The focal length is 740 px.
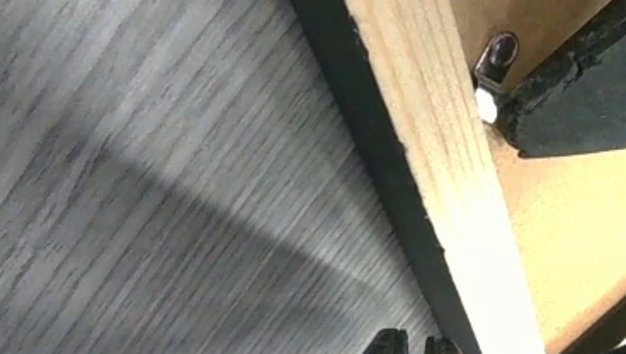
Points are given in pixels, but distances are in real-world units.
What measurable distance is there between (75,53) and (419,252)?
72mm

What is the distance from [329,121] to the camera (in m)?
0.130

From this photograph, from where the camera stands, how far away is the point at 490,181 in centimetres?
12.7

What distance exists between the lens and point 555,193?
0.519 ft

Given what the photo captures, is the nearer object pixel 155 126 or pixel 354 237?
pixel 155 126

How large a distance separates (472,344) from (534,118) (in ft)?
0.174

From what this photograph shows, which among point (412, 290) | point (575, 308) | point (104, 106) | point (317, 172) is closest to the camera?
point (104, 106)

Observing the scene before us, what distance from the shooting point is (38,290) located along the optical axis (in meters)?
0.117

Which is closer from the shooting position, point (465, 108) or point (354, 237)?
point (465, 108)

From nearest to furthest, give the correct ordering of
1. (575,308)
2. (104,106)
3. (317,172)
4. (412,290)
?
(104,106) < (317,172) < (412,290) < (575,308)

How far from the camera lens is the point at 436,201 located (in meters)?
0.122

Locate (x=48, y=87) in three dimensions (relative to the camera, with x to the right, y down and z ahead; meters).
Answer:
(-0.034, -0.011, 0.105)

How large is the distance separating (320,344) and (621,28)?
3.36 inches

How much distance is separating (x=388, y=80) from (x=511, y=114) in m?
0.032

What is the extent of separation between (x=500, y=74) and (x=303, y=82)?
3.5cm

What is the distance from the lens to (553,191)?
0.158 meters

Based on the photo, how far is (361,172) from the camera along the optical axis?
0.454 feet

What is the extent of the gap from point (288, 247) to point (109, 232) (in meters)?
0.033

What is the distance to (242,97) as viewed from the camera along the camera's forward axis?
120mm

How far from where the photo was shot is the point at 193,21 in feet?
0.363

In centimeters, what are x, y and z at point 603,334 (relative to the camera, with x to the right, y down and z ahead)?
(8.0, 4.3, 19.1)

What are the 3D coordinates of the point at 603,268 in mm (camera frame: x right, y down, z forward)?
(75, 23, 182)

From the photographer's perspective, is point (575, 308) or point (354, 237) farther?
point (575, 308)
